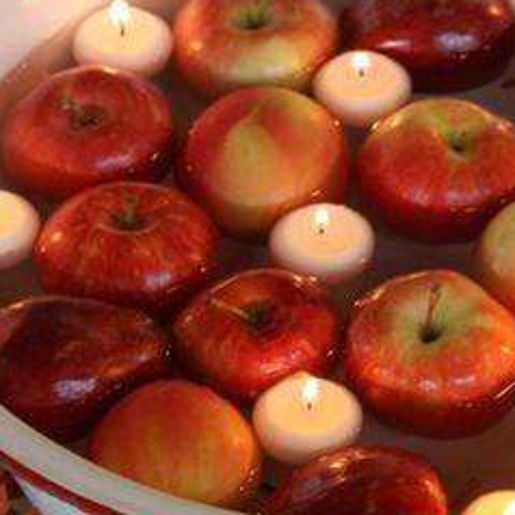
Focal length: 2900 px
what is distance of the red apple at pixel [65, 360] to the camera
about 44.6 inches
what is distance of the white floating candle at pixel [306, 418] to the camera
about 44.5 inches
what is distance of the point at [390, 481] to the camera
about 42.9 inches
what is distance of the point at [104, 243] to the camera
about 46.1 inches
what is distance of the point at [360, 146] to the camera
about 49.3 inches
